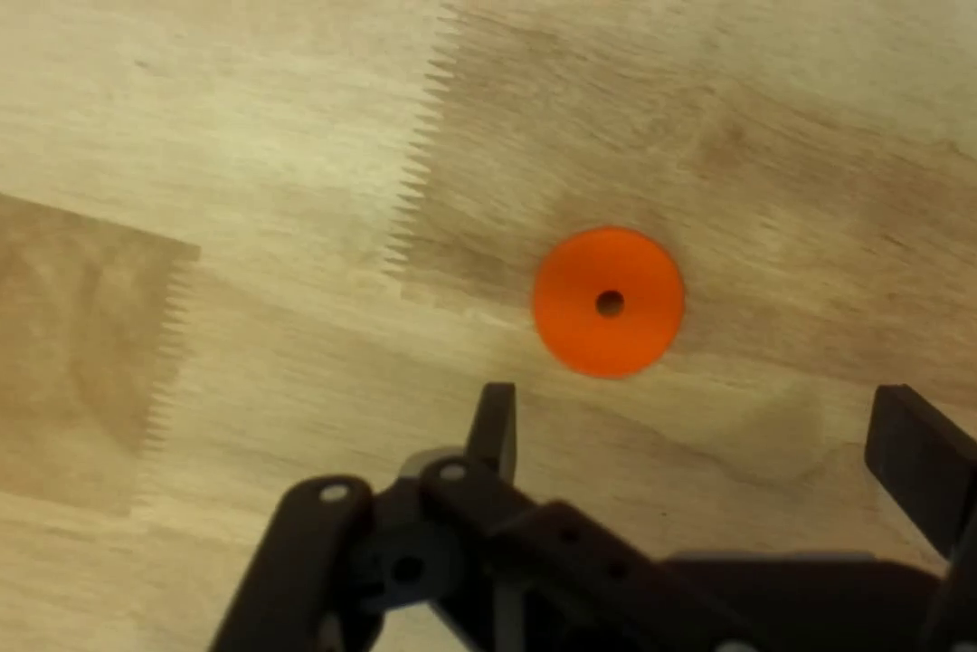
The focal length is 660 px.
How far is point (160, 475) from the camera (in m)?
0.173
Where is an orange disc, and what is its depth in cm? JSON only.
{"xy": [611, 291], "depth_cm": 16.2}
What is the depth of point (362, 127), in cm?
15.7
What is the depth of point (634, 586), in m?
0.081
